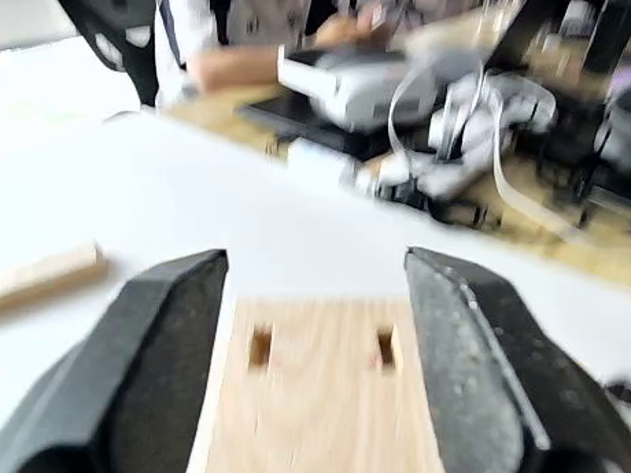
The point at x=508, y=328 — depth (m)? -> 0.062
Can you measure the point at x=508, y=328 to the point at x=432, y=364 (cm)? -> 2.4
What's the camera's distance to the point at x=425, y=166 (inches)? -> 19.7
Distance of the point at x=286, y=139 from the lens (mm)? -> 611
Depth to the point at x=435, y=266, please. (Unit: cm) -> 8.1
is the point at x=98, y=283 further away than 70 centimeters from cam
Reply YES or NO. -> NO.
